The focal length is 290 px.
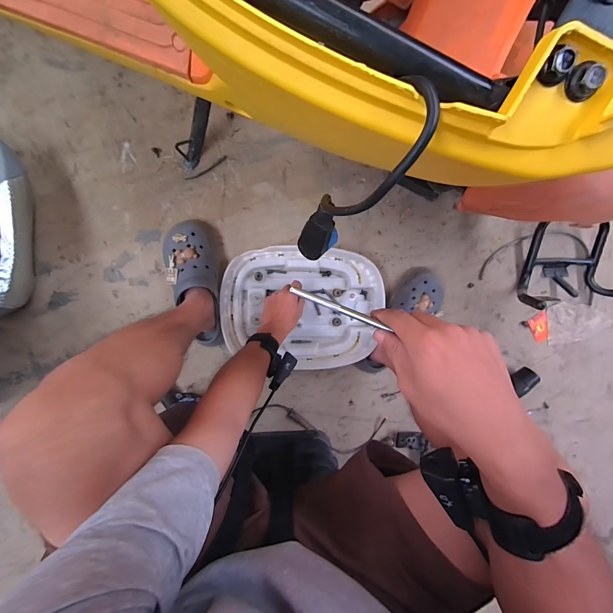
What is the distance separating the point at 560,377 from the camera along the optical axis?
0.757 m

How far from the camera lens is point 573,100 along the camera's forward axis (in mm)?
138

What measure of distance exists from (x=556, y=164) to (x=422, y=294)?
1.695ft

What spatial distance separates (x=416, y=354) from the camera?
9.04 inches

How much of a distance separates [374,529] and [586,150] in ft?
1.314

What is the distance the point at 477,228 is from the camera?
70.2 cm

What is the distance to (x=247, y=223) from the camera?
67.2 centimetres

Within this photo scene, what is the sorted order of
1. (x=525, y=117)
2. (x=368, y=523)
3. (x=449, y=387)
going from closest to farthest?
(x=525, y=117), (x=449, y=387), (x=368, y=523)

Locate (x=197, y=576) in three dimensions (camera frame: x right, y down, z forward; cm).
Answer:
(-12.1, 30.0, 32.8)

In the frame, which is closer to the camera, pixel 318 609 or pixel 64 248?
pixel 318 609

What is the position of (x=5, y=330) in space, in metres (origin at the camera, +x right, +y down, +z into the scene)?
(-0.627, 0.049, 0.614)

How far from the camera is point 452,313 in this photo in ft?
2.356

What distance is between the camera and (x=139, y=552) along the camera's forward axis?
0.221 m

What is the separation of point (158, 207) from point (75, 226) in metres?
0.181

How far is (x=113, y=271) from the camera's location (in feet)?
2.135

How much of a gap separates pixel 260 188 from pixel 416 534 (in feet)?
2.172

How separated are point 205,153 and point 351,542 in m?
0.736

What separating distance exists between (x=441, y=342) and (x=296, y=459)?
47.2 cm

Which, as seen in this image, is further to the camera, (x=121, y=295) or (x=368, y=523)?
(x=121, y=295)

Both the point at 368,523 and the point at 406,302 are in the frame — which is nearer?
the point at 368,523

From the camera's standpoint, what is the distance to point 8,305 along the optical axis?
0.553 meters

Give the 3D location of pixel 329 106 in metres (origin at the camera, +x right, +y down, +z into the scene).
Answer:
(0.012, -0.109, 0.161)

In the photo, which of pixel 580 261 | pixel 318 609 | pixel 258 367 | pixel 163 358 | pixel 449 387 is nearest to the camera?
pixel 449 387
